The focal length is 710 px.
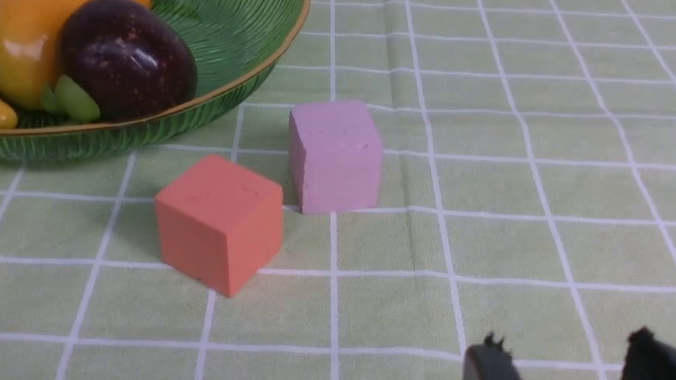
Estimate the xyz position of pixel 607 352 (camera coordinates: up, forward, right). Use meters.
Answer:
(-0.061, 0.272, 0.100)

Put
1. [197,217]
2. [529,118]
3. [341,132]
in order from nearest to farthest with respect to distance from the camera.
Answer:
[197,217] → [341,132] → [529,118]

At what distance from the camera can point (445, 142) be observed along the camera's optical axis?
36.4 centimetres

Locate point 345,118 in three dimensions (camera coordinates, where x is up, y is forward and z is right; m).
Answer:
(0.031, 0.312, 0.003)

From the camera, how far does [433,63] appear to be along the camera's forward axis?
420 millimetres

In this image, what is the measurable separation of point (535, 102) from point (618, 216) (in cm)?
8.9

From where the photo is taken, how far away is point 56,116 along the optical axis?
0.352 metres

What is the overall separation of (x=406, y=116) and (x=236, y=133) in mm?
89

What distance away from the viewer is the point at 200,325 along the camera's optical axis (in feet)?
0.873

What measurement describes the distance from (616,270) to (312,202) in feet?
0.425

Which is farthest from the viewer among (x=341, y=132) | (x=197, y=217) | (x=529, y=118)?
(x=529, y=118)

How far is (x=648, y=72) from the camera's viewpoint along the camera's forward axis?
0.425m

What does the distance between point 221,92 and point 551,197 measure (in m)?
0.157

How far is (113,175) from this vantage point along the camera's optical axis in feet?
1.079

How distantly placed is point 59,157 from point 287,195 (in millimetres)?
102

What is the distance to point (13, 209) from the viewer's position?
30.8cm

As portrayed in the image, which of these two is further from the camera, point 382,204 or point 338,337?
point 382,204

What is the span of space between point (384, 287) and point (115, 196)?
0.128m

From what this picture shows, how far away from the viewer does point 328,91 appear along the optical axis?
0.393m

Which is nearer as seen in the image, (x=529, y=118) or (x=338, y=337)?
(x=338, y=337)

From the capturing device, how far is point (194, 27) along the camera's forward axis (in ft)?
1.439

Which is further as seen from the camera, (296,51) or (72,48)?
(296,51)

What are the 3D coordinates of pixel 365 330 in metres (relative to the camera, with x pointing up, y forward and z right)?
(-0.054, 0.271, 0.010)
